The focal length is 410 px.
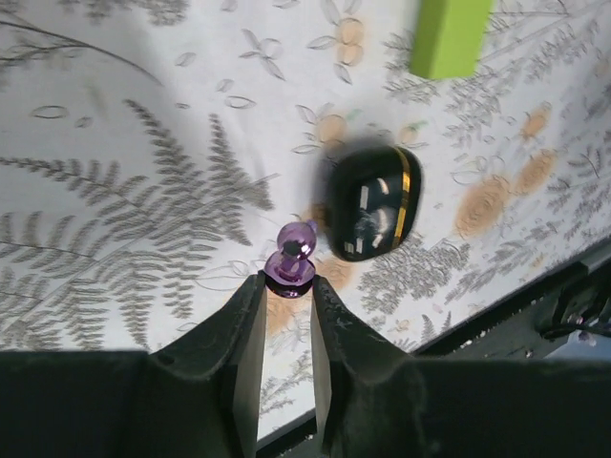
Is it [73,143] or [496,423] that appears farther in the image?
[73,143]

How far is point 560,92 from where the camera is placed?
8.89 inches

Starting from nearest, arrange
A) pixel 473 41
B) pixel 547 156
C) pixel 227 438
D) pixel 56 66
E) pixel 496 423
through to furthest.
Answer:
1. pixel 496 423
2. pixel 227 438
3. pixel 56 66
4. pixel 473 41
5. pixel 547 156

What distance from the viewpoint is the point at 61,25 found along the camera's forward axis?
4.34 inches

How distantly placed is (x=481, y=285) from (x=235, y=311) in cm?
24.5

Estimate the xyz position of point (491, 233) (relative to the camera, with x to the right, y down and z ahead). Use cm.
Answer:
(12.0, 0.3, 26.8)

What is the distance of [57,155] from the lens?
126 mm

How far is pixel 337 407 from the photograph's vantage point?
6.4 cm

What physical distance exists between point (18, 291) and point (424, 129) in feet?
0.59

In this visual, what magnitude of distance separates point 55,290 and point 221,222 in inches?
2.63

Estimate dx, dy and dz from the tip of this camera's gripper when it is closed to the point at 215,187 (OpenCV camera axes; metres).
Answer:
(-0.028, -0.036, 0.009)

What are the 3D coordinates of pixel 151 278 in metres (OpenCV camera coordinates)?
(-0.063, 0.020, 0.166)

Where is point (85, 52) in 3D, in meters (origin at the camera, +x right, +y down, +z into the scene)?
(-0.064, -0.051, 0.116)

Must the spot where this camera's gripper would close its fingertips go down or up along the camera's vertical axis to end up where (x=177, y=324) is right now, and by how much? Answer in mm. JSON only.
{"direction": "down", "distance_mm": 24}

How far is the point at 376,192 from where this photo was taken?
16.9 centimetres

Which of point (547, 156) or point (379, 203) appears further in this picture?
point (547, 156)

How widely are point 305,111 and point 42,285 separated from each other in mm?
118

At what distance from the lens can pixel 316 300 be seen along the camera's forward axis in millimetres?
118

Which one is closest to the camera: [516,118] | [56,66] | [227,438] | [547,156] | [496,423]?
[496,423]

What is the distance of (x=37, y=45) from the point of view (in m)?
0.11

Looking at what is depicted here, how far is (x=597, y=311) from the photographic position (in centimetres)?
40.2

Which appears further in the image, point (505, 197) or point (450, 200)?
point (505, 197)

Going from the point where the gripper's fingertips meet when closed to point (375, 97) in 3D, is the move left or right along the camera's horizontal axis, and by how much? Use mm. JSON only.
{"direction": "right", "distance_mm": 36}

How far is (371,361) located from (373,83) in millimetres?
126

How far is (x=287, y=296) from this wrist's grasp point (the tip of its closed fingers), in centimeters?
0.6

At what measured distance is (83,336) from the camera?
0.17 metres

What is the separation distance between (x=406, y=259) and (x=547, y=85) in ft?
0.39
